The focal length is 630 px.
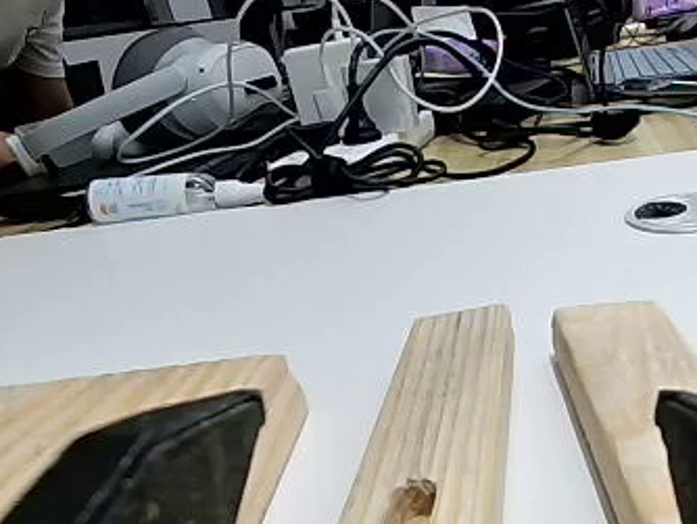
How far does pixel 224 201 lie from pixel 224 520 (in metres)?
0.477

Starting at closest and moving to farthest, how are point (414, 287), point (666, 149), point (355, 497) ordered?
1. point (355, 497)
2. point (414, 287)
3. point (666, 149)

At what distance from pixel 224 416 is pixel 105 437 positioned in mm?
16

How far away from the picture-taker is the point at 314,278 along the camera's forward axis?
35.1 cm

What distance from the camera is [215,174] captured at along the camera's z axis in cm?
63.1

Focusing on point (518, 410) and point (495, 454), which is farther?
point (518, 410)

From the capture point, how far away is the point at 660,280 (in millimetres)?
259

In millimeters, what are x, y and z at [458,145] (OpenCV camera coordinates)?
(111, -116, 651)

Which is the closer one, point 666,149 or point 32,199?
point 666,149

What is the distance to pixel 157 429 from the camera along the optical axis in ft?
0.252

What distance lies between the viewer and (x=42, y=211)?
0.701 metres

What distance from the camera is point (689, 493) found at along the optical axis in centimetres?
8.0

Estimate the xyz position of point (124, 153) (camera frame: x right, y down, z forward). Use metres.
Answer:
(-0.232, -0.110, 0.754)

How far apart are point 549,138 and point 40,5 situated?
66.2cm

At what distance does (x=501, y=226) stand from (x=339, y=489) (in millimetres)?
226

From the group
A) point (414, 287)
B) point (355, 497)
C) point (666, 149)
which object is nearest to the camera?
point (355, 497)

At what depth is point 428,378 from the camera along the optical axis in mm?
186

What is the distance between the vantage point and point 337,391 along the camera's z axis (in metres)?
0.235

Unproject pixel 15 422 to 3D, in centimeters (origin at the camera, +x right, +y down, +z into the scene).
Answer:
(-10.3, 5.2, 21.5)

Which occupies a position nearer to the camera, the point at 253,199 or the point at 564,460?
the point at 564,460

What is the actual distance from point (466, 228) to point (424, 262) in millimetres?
52

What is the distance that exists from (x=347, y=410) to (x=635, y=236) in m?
0.183

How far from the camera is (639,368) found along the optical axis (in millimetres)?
166
